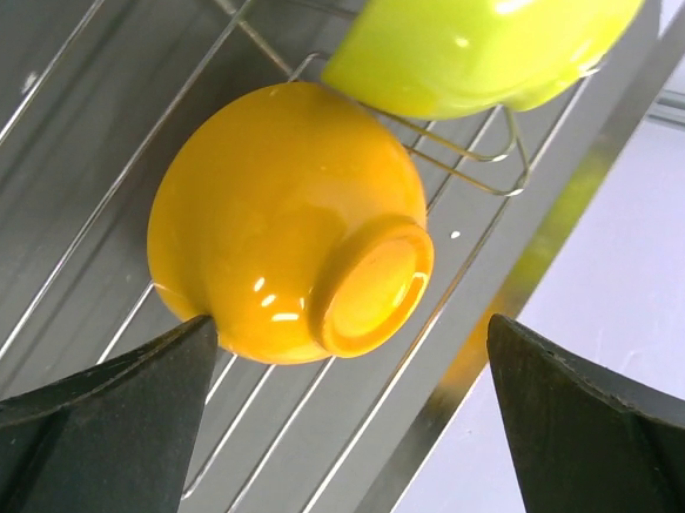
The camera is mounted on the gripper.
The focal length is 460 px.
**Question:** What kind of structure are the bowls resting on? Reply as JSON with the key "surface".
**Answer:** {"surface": "wire rack"}

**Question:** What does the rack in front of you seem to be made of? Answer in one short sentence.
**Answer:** The rack seems to be made of metal wire.

**Question:** Relative to where the hand is now, is the yellow-green bowl at pixel column 479, row 33 left or right? Tell me briefly.
**Answer:** right

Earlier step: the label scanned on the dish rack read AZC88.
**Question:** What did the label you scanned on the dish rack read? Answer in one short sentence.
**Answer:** The label on the dish rack read AZC88.

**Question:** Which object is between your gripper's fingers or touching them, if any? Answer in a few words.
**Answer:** The orange bowl

